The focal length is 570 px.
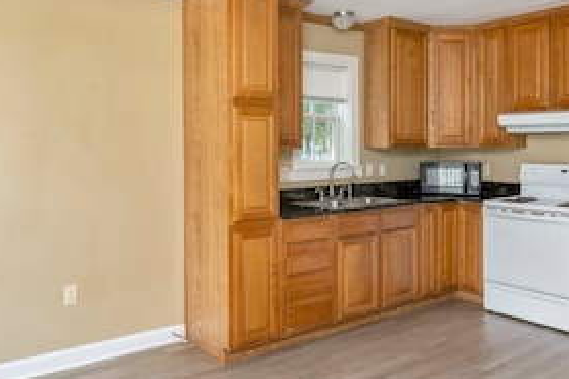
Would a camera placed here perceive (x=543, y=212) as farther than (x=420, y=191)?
No

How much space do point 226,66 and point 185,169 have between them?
868mm

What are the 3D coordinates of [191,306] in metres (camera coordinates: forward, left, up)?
(4.05, 0.64, -0.78)

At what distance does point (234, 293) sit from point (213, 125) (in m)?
1.07

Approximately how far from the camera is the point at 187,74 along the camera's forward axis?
3.90 meters

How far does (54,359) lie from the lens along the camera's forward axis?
11.8ft

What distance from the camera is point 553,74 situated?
447 cm

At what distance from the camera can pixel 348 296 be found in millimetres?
4288

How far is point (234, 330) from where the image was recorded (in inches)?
145

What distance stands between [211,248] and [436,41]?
287 cm

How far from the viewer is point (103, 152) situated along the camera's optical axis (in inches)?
144

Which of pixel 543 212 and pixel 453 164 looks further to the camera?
pixel 453 164

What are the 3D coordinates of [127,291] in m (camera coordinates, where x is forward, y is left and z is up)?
(3.85, 1.03, -0.65)

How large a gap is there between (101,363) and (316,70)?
9.03ft

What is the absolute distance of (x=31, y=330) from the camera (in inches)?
138

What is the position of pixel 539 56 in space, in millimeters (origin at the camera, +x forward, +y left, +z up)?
(4563, -2084, 1101)

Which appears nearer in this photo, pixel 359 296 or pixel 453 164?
pixel 359 296

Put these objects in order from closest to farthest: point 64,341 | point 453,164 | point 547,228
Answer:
point 64,341 → point 547,228 → point 453,164

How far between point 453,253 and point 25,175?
348 centimetres

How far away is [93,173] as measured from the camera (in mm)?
3636

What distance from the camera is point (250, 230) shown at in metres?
3.72

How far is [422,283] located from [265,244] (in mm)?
1658

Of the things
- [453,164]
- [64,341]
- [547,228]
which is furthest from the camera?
[453,164]
